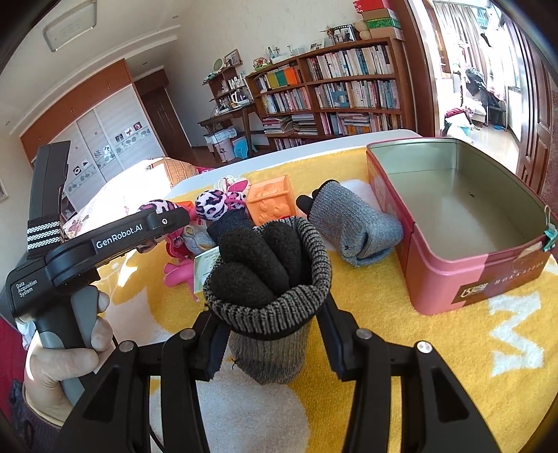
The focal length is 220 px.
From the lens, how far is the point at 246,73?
2.027 metres

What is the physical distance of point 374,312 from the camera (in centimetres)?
14.7

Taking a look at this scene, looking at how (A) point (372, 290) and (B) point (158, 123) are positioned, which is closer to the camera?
(A) point (372, 290)

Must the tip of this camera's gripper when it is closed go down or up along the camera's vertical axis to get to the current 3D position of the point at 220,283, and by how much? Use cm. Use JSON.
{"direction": "up", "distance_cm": 1.9}

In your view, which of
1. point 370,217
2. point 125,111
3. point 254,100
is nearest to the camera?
point 370,217

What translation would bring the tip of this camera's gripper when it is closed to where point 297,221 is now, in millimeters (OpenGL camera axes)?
(11, 45, 18)

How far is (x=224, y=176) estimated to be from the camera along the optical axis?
1.866 ft

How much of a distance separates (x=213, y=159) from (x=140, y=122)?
5.251 ft

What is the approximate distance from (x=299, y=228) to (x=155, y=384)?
19.2 cm

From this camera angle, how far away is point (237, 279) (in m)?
0.081

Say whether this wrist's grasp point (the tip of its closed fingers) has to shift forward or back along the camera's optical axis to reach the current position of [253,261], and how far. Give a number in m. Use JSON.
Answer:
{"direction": "back", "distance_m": 0.042}

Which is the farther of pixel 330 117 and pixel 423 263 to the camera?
pixel 330 117

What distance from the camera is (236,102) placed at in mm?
2187

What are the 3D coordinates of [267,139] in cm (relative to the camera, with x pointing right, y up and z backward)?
(-9.2, 126.4, -256.2)

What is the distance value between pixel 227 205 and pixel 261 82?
2249 millimetres

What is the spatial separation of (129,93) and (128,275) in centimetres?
400.4

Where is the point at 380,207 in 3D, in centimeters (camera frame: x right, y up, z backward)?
(13.3, 3.8, -24.4)

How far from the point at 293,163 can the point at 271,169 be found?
52 mm

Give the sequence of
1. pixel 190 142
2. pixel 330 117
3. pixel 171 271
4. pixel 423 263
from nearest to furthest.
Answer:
pixel 423 263
pixel 171 271
pixel 330 117
pixel 190 142

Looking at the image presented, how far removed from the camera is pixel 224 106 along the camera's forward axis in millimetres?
2377

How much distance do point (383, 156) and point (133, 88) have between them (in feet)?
13.723

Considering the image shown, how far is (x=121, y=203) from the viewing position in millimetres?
1138

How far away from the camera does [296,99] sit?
1.677 meters

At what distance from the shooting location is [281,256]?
9.4 centimetres

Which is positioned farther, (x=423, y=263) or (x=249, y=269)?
(x=423, y=263)

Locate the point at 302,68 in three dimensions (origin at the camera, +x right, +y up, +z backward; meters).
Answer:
(0.225, 1.375, -1.326)

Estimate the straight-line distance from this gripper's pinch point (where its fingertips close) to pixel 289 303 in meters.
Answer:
0.053
